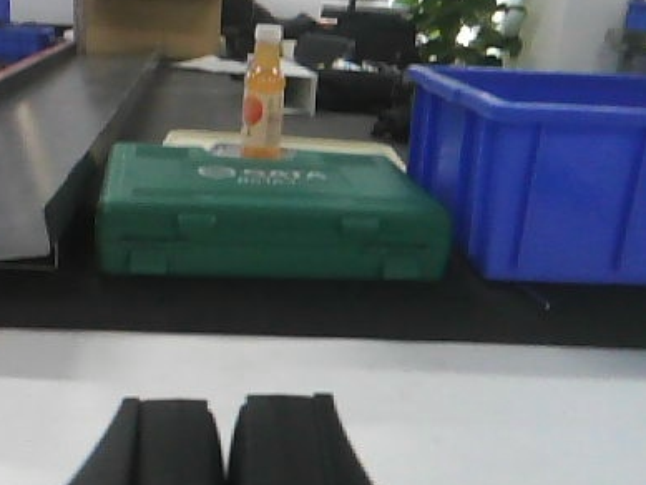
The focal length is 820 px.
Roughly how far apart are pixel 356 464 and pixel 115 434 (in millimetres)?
31

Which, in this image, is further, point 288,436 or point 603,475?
point 603,475

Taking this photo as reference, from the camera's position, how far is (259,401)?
11.0 centimetres

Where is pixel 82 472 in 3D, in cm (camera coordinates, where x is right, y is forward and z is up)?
(-3.0, 9.8, -2.8)

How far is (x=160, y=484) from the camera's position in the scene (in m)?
0.093

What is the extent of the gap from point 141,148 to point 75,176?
15.1cm

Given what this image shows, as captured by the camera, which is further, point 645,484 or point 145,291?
point 145,291

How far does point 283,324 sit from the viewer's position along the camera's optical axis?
75.4 cm

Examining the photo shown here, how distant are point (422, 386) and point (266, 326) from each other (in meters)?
0.152

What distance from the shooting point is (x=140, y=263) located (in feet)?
2.439

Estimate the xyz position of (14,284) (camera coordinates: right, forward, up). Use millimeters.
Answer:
(-282, 726, -39)

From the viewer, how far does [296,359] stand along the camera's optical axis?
0.708 m

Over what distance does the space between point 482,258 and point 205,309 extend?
0.914ft

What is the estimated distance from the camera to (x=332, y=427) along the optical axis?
0.350ft

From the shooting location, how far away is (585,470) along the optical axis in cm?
59.3

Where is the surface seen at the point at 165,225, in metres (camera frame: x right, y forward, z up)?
(-0.144, 0.740, 0.016)

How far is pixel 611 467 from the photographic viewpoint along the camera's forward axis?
1.966ft

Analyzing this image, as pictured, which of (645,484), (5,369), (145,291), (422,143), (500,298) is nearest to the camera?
(645,484)

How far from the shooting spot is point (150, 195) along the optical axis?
75.8cm

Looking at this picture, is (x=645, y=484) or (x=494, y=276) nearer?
(x=645, y=484)

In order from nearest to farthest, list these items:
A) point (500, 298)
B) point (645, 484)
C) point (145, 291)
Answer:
point (645, 484), point (145, 291), point (500, 298)

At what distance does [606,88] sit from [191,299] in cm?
64.8
